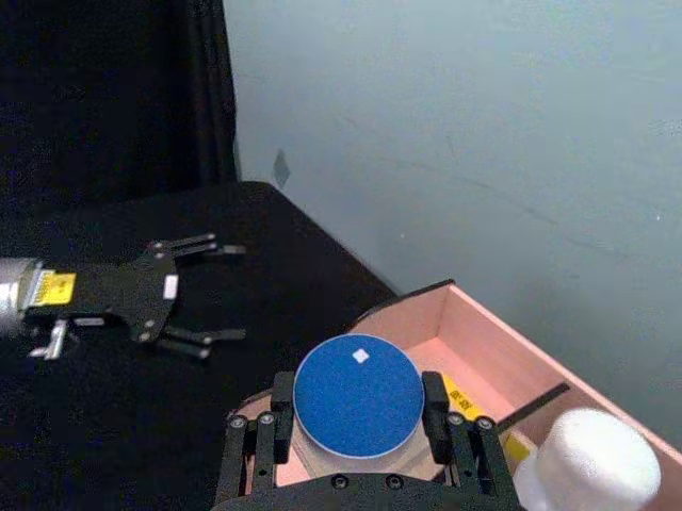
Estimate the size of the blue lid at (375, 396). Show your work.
Real size: about 4.7 cm
Opposite edges: (293, 396), (423, 396)
Size in the image = 423 - 293 = 130 px
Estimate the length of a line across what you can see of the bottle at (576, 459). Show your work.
Real size: about 5.0 cm
Opposite edges: (523, 459), (656, 459)
Size in the image = 656 - 523 = 133 px
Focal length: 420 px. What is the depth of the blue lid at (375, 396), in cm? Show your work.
Depth = focal length * real size / size in the image = 420 * 4.7 / 130 = 15.2 cm
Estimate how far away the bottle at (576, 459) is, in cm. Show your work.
Depth = focal length * real size / size in the image = 420 * 5.0 / 133 = 15.8 cm
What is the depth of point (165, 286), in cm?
31.2
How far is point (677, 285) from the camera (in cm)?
27.3
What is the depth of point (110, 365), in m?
0.417
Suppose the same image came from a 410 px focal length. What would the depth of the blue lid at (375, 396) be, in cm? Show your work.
Depth = focal length * real size / size in the image = 410 * 4.7 / 130 = 14.8 cm
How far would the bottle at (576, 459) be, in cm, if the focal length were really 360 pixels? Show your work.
Depth = focal length * real size / size in the image = 360 * 5.0 / 133 = 13.5 cm
